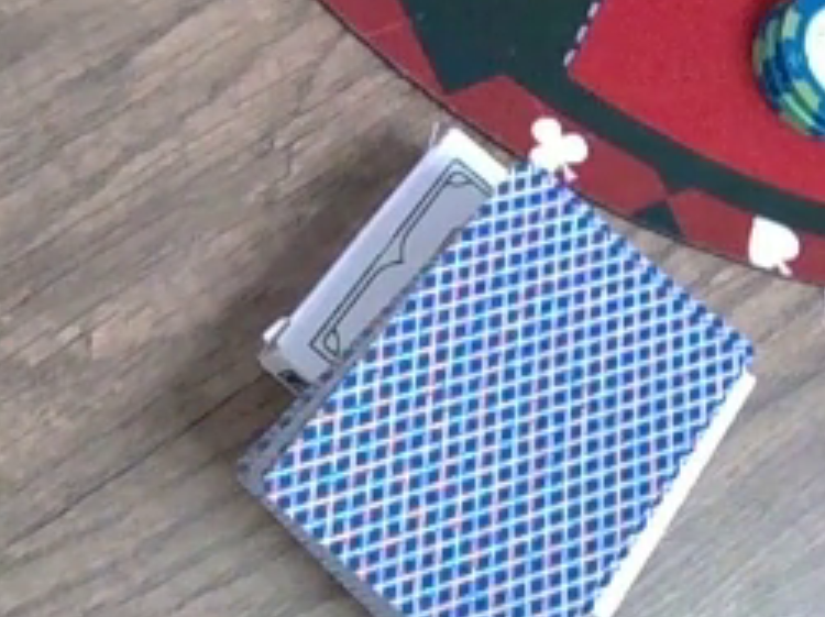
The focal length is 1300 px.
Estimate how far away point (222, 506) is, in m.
0.270
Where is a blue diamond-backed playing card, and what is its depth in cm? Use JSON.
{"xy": [496, 453], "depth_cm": 24.7}
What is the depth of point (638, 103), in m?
0.316
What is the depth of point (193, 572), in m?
0.265
